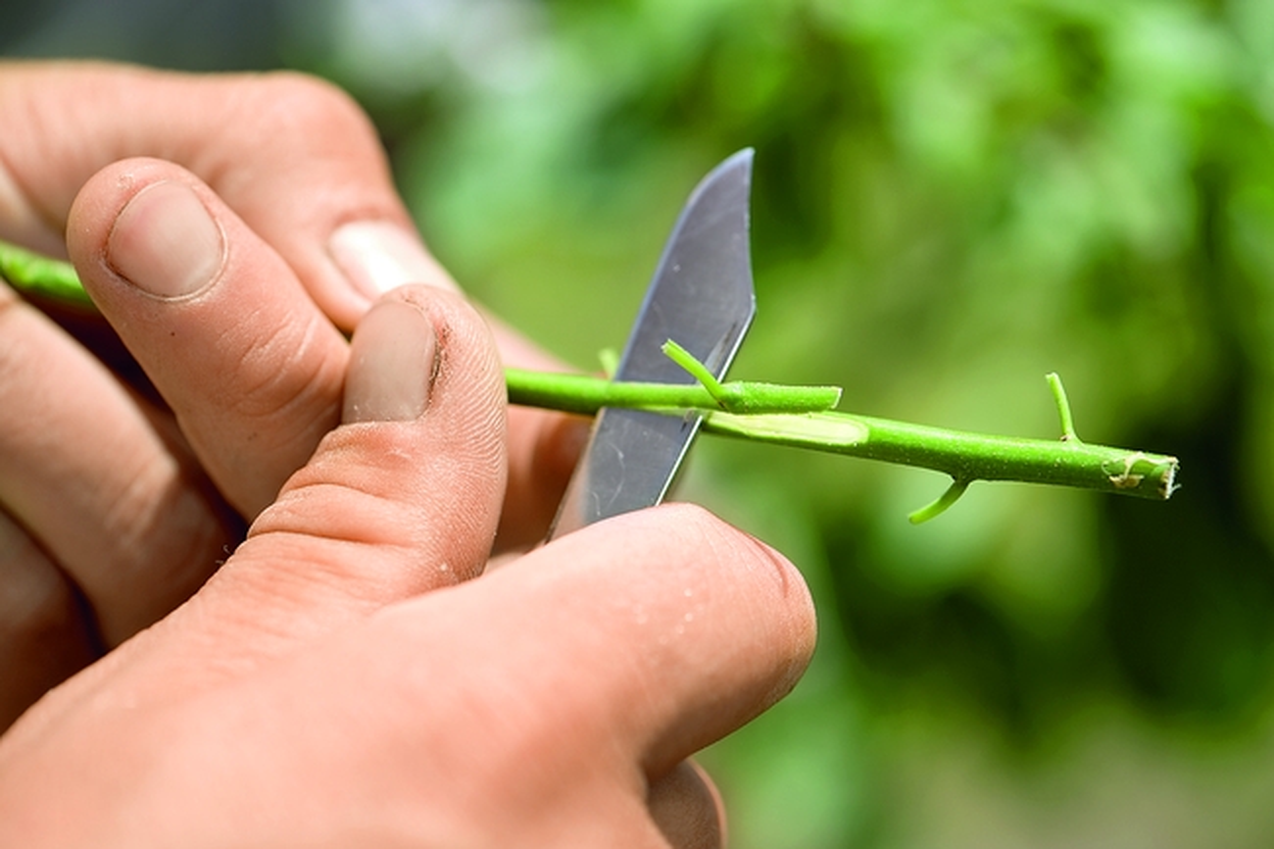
What depth would a depth sensor at the camera report for the knife near (686, 318)? Round it. -> 20 cm
